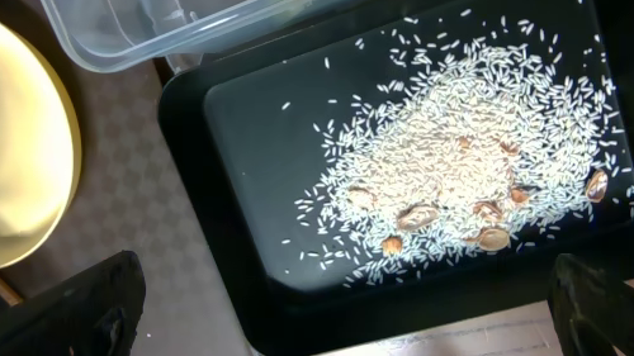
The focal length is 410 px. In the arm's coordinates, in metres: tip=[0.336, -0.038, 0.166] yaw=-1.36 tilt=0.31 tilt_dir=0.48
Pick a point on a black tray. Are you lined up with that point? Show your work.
Black tray: pixel (303, 319)
Going straight down, the gripper lands at: (365, 157)
Offset right in the image: about -0.041 m
Offset up in the image: about -0.115 m
Image right, in the arm's axes = (cos(yaw), sin(yaw)) = (cos(-1.36), sin(-1.36)) = (0.209, -0.978)
Image up, in the arm's axes = (-sin(yaw), cos(yaw)) = (0.978, 0.209)
Move = offset right * image right + offset up * image up = -0.041 * (0.209, -0.978) + (-0.115) * (0.978, 0.209) = (-0.121, 0.016) m
Goal = tip + move = (0.336, -0.038) + (-0.121, 0.016) = (0.215, -0.022) m
Length of the move = sqrt((-0.121)^2 + 0.016^2) = 0.122 m
Lined up (within 0.02 m)? 0.122 >= 0.02, so no
